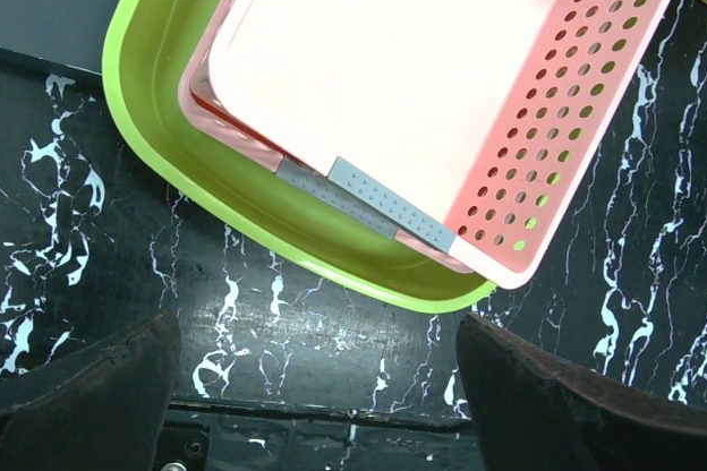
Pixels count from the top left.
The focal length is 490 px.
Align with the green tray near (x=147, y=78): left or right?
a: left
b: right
a: left
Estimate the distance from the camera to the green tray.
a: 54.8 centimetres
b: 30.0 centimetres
b: 30.0 centimetres
